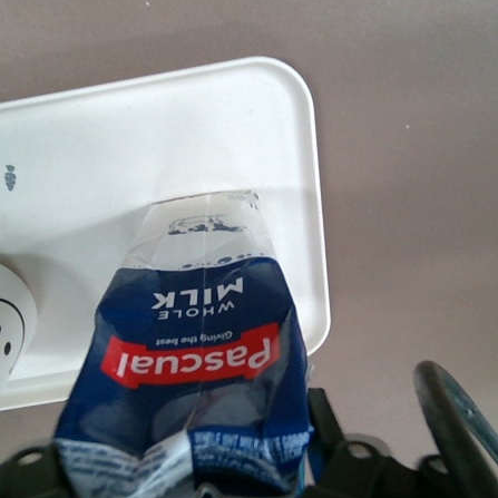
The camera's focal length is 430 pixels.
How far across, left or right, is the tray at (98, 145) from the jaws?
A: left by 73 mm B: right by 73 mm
A: left by 73 mm
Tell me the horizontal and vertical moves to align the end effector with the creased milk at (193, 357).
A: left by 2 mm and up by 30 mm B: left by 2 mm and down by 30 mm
A: left by 2 mm and up by 30 mm
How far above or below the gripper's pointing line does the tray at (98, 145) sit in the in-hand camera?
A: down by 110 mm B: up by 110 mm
B: up by 110 mm
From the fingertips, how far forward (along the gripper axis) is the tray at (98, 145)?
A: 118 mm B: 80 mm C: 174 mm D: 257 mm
A: 118 mm
